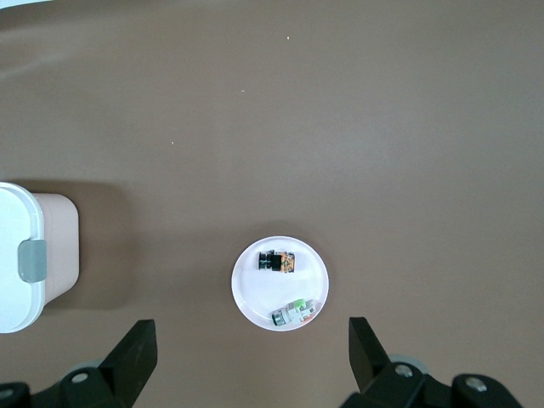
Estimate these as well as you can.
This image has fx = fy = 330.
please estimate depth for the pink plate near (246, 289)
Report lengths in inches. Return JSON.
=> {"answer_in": 25.2}
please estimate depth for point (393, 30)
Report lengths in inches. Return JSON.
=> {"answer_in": 23.6}
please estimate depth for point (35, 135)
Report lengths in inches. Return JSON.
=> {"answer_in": 25.4}
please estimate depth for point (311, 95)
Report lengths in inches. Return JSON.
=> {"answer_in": 24.2}
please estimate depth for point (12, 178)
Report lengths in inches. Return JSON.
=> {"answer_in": 25.7}
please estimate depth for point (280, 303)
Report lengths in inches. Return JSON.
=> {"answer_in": 25.2}
